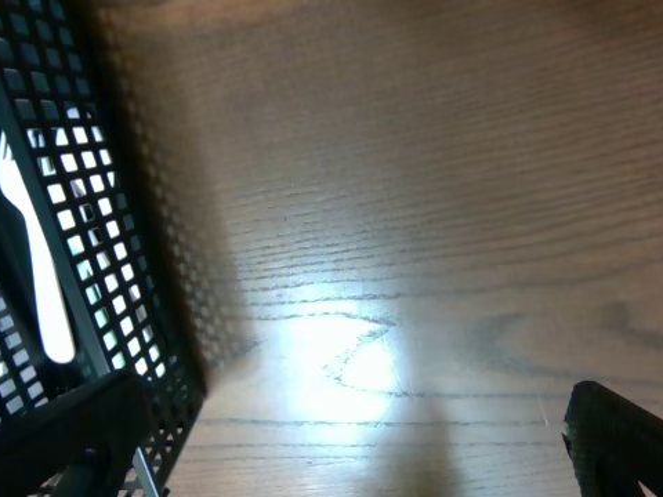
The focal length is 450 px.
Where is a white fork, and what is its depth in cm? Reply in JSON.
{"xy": [57, 338], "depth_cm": 29.4}
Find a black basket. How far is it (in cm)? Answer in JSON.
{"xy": [7, 83], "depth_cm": 17.6}
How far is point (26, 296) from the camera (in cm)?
28.8
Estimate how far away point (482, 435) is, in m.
0.287
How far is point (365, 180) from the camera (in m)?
0.248
